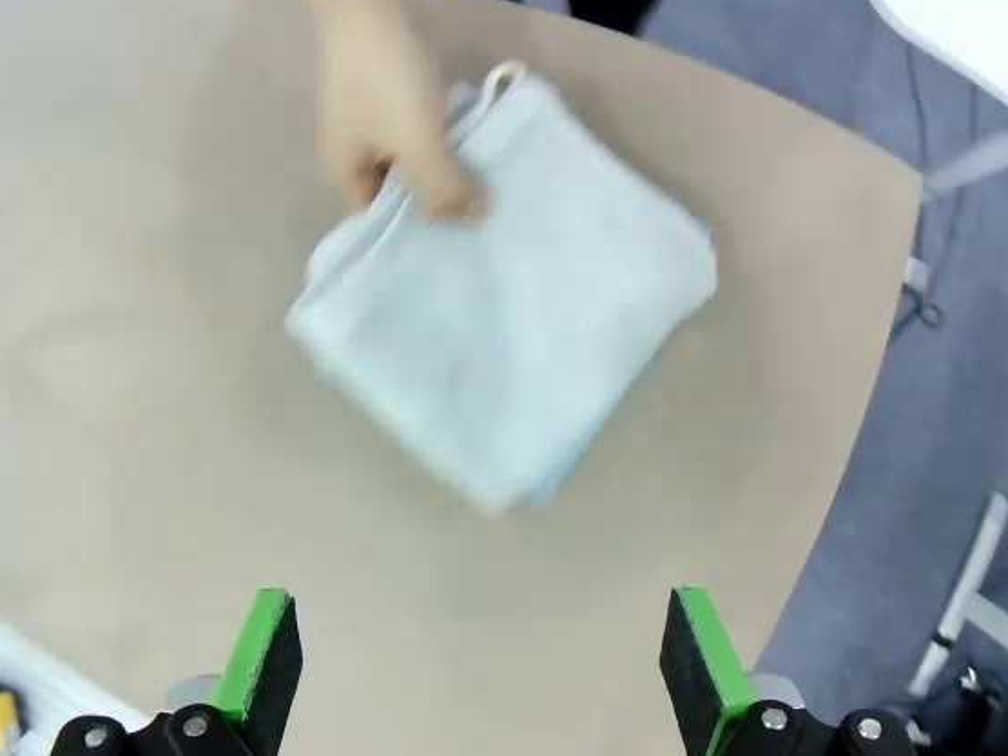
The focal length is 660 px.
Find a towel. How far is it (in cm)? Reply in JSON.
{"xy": [488, 341], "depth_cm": 35.6}
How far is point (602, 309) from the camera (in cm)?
35.3
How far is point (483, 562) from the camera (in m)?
0.418
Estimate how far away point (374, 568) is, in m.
0.428
